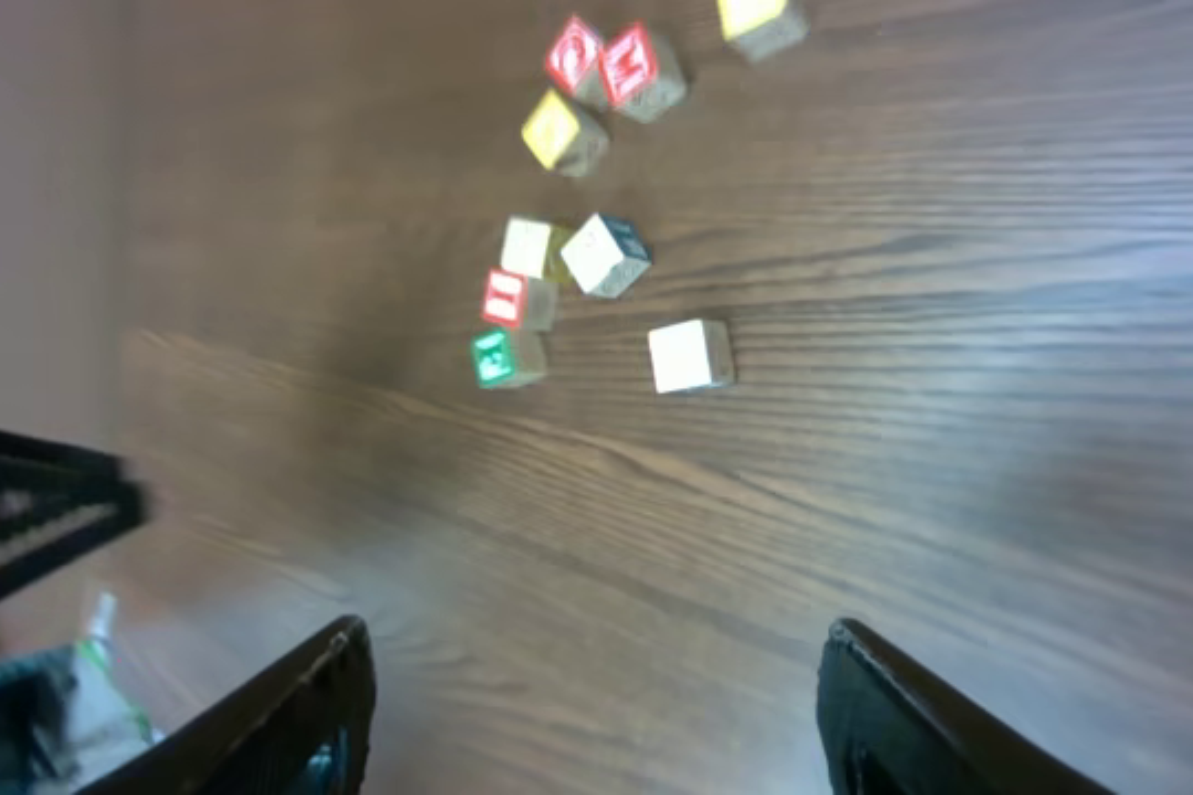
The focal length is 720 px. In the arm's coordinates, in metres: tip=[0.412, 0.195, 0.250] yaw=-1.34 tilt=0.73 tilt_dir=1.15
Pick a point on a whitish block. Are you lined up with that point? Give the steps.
Whitish block: pixel (690, 345)
Where the gripper would land if lowered vertically: (941, 474)
Gap right in the image ≈ -0.104 m
Gap up in the image ≈ 0.055 m
Image right, in the arm's axes = (cos(yaw), sin(yaw)) = (cos(-1.34), sin(-1.34)) = (0.229, -0.973)
Image up, in the arm's axes = (-sin(yaw), cos(yaw)) = (0.973, 0.229)
Move = gap right * image right + gap up * image up = -0.104 * (0.229, -0.973) + 0.055 * (0.973, 0.229) = (0.030, 0.114) m
Target = tip + move = (0.412, 0.195) + (0.030, 0.114) = (0.442, 0.309) m
Length of the move = sqrt(0.030^2 + 0.114^2) = 0.118 m
Lined up (within 0.02 m)? 0.118 >= 0.02, so no
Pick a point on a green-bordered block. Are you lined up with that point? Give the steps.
Green-bordered block: pixel (507, 352)
Where the gripper would land if lowered vertically: (941, 474)
Gap right in the image ≈ -0.221 m
Gap up in the image ≈ 0.055 m
Image right, in the arm's axes = (cos(yaw), sin(yaw)) = (cos(-1.34), sin(-1.34)) = (0.229, -0.973)
Image up, in the arm's axes = (-sin(yaw), cos(yaw)) = (0.973, 0.229)
Move = gap right * image right + gap up * image up = -0.221 * (0.229, -0.973) + 0.055 * (0.973, 0.229) = (0.003, 0.228) m
Target = tip + move = (0.412, 0.195) + (0.003, 0.228) = (0.415, 0.423) m
Length of the move = sqrt(0.003^2 + 0.228^2) = 0.228 m
Lined up (within 0.02 m)? 0.228 >= 0.02, so no
